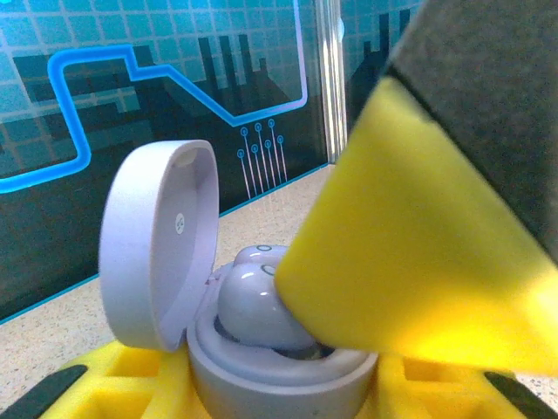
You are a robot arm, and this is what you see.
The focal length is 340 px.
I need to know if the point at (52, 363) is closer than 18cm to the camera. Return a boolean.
false

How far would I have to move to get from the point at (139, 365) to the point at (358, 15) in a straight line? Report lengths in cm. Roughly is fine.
Around 79cm.

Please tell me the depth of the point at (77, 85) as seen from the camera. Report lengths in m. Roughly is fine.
About 0.45m.

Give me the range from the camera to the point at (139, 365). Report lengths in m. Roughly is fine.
0.07m or so.

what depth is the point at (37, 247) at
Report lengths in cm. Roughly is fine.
Roughly 45cm from the viewpoint.

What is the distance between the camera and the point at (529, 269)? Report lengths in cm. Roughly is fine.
Around 3cm.

